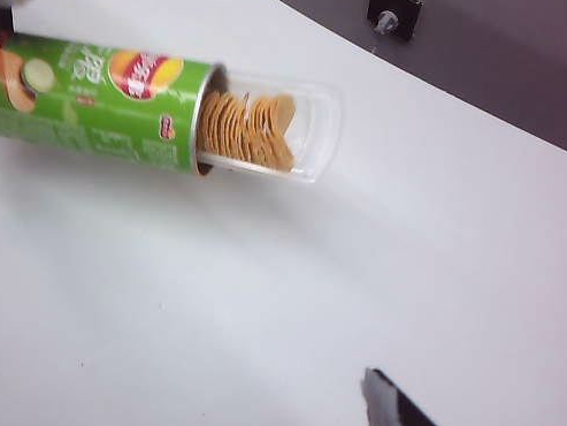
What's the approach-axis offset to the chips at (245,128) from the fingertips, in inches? Approximately 6.8 inches
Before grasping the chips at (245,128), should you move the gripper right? Yep
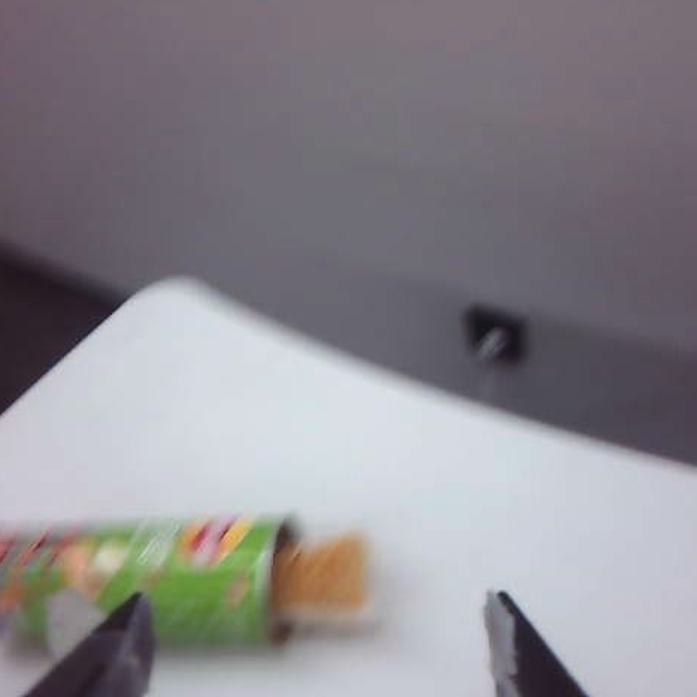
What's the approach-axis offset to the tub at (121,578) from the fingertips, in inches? Approximately 7.8 inches
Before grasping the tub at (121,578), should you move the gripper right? Nope
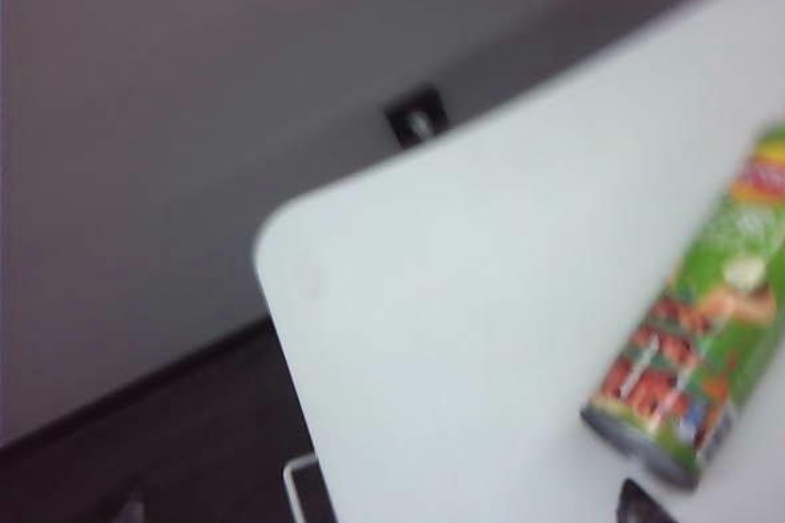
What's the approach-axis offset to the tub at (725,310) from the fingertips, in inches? Approximately 7.7 inches
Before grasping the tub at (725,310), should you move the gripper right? Yep
